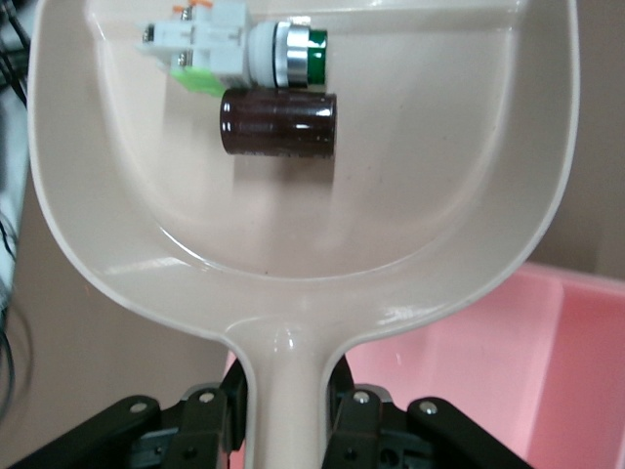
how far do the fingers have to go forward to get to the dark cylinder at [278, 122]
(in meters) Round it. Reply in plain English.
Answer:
In the pointing direction, the distance still to close between the jaws and the dark cylinder at [278, 122] is 0.03 meters.
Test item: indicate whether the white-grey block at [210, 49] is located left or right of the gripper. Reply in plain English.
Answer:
The white-grey block at [210, 49] lies to the gripper's left.
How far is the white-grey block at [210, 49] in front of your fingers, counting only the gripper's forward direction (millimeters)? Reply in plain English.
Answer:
The remaining forward travel before the fingers are even with the white-grey block at [210, 49] is 25 millimeters.
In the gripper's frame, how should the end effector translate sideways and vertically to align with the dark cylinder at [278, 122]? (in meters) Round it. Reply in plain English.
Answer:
To line the gripper up with the dark cylinder at [278, 122] in its own frame, it should move 0.01 meters to the left and 0.12 meters up.
